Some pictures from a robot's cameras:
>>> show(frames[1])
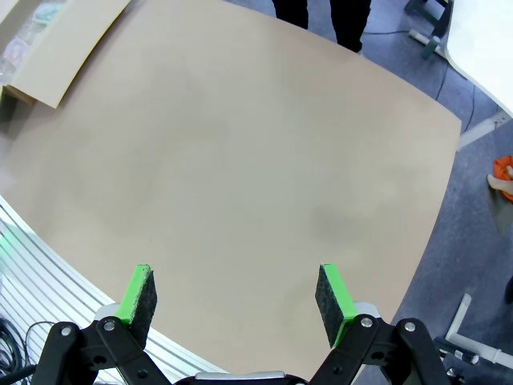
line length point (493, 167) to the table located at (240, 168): 68.2 inches
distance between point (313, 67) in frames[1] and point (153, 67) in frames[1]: 11.6 inches
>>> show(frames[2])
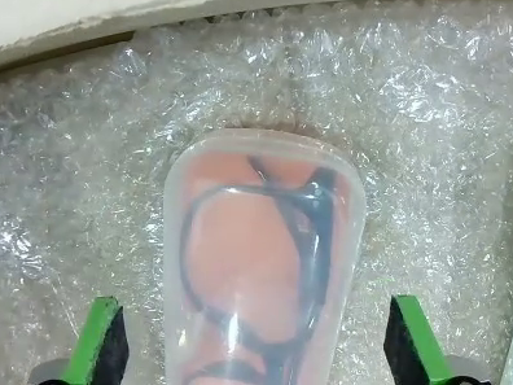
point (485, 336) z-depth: 7.1 inches
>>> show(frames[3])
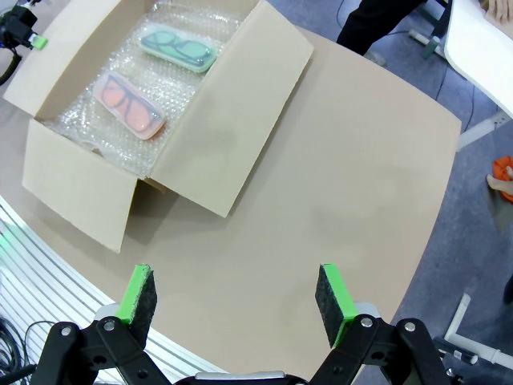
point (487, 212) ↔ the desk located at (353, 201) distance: 57.6 inches
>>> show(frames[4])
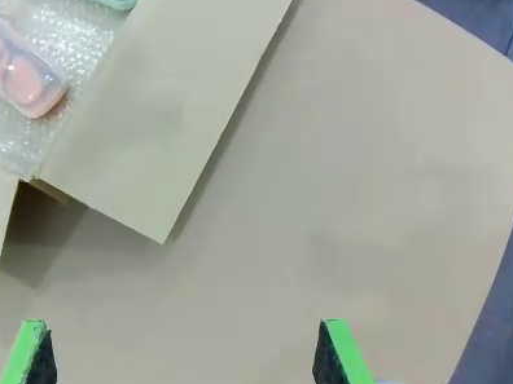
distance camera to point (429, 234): 17.9 inches
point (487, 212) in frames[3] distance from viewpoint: 51.4 inches
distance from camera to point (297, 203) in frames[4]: 17.7 inches
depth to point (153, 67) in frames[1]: 18.8 inches
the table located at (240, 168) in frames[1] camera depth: 17.7 inches
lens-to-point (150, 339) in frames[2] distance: 7.9 inches
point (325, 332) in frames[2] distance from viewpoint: 7.3 inches
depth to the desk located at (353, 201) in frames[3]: 17.4 inches
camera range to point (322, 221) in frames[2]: 6.4 inches
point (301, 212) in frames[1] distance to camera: 17.3 inches
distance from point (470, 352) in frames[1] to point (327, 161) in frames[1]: 47.4 inches
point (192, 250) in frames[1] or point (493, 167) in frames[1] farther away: point (493, 167) in frames[1]
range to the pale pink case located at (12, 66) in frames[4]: 17.3 inches
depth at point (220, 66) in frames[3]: 14.8 inches
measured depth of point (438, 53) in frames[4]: 19.7 inches
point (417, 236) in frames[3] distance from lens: 17.1 inches
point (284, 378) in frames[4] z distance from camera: 16.4 inches
